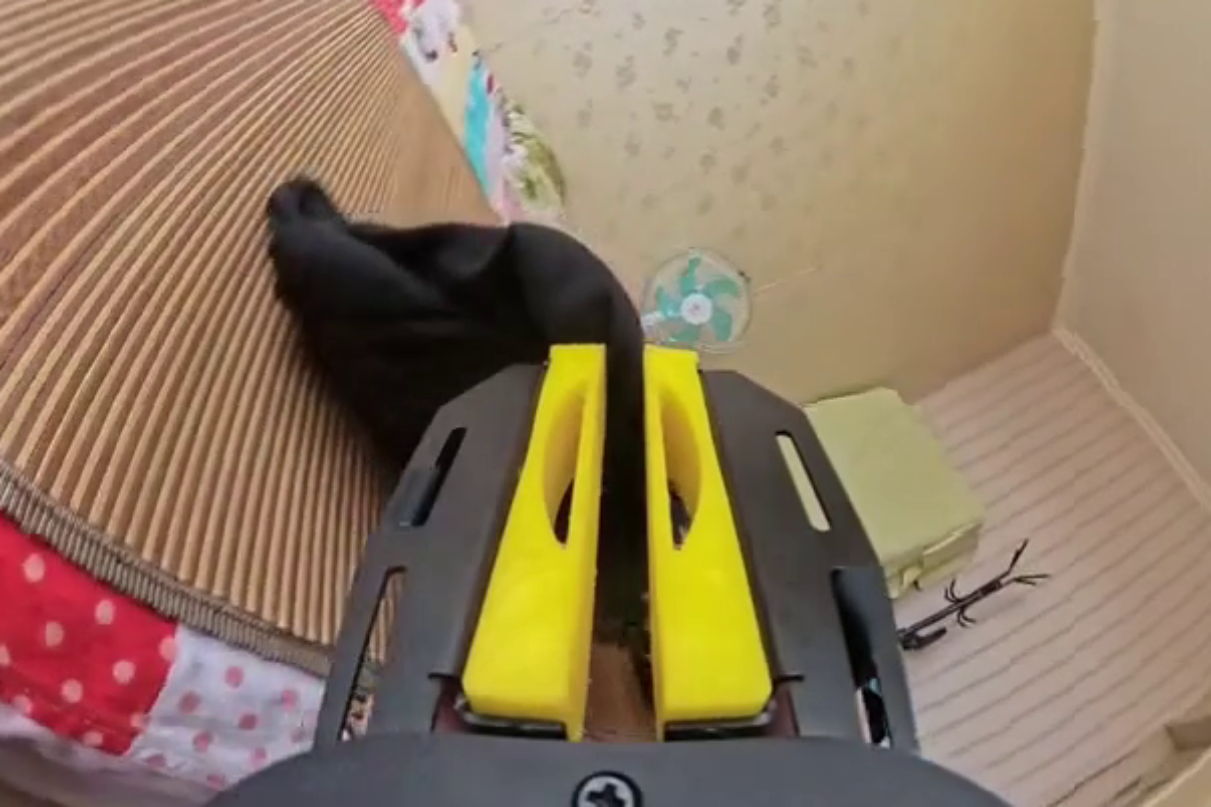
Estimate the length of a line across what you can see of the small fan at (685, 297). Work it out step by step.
True size ≈ 35.5 cm
Edges: (648, 291), (750, 309)
Apparent size = sqrt((750 - 648)^2 + (309 - 291)^2) = 104 px
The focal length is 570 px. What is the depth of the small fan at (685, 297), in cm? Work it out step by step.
Distance = focal length * true size / apparent size = 570 * 35.5 / 104 = 194.6 cm
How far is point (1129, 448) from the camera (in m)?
2.41
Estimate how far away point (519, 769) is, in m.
0.05
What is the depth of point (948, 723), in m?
2.00
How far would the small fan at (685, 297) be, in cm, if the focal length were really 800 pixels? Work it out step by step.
Distance = focal length * true size / apparent size = 800 * 35.5 / 104 = 273.1 cm
